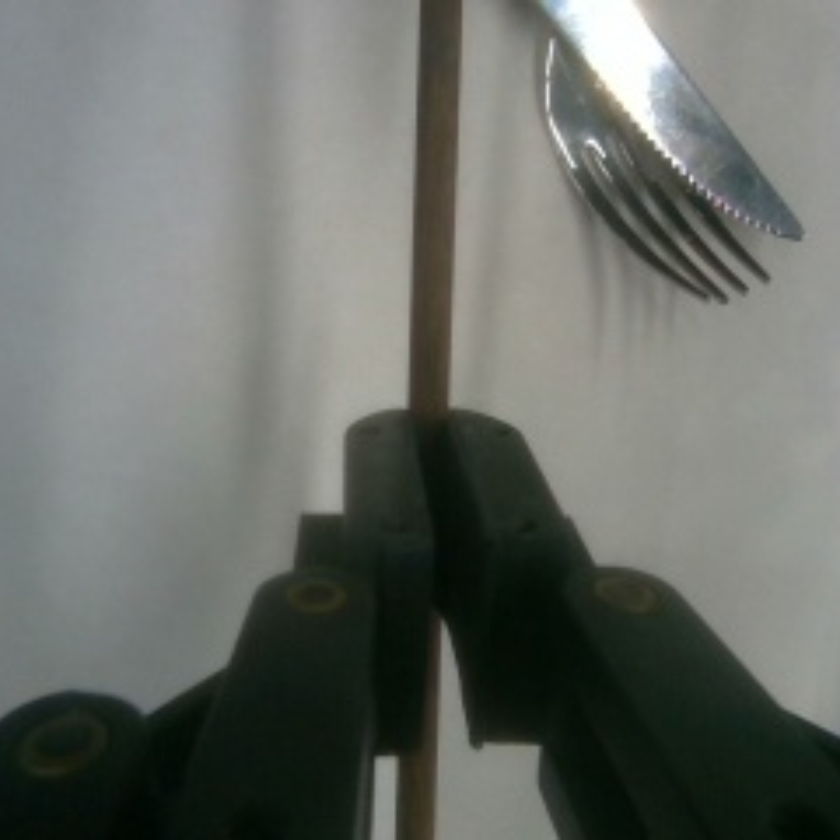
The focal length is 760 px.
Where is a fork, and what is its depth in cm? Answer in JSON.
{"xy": [663, 218], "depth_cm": 15.9}
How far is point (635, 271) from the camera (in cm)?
16.0
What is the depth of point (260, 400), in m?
0.146
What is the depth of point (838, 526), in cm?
17.5
